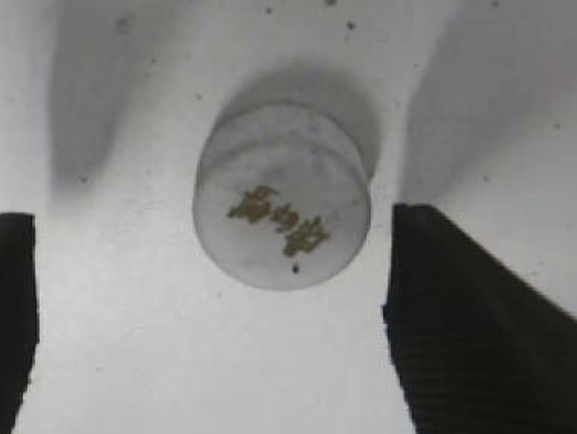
Can you estimate how wide the cap seen at (x=280, y=197) actually is, in centimeters?
2.6

what is distance of the cap seen at (x=280, y=197) to the camera
I need it in centimeters.
11.2

